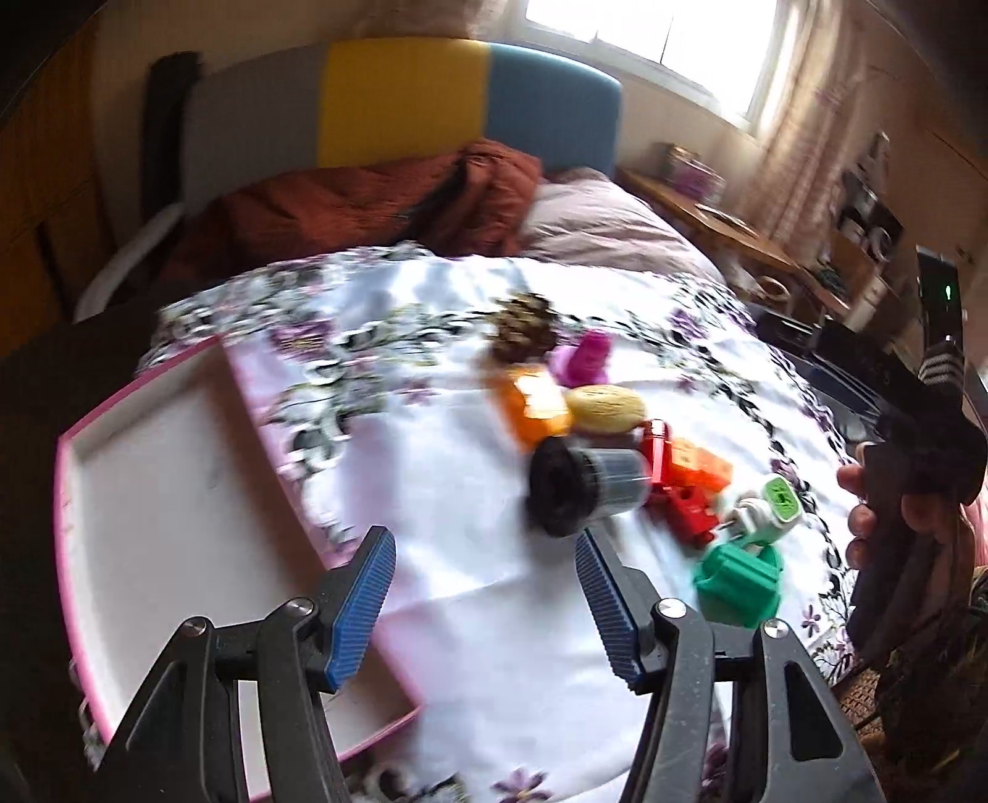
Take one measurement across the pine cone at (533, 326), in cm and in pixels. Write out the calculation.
True size ~ 4.9 cm
Edge pixels: (494, 330), (555, 325)
Apparent size = sqrt((555 - 494)**2 + (330 - 325)**2) = 61 px
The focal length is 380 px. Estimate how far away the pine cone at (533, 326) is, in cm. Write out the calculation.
Depth = focal length * true size / apparent size = 380 * 4.9 / 61 = 30.5 cm
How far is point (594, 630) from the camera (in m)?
0.188
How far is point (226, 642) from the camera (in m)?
0.061
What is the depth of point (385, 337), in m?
0.310
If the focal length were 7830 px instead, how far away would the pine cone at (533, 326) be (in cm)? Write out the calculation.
Depth = focal length * true size / apparent size = 7830 * 4.9 / 61 = 629.0 cm
